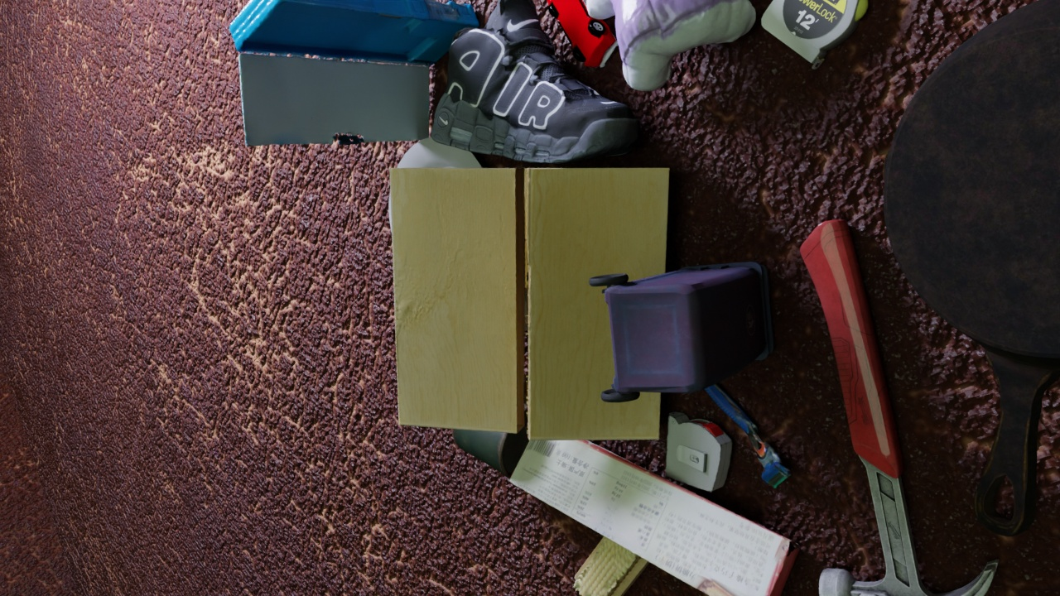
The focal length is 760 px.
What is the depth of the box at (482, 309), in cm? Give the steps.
Edges: (392, 269), (665, 269)
True span ~ 25.3 cm
Span in pixels = 665 - 392 = 273 px
Depth = focal length * true span / span in pixels = 760 * 25.3 / 273 = 70.4 cm
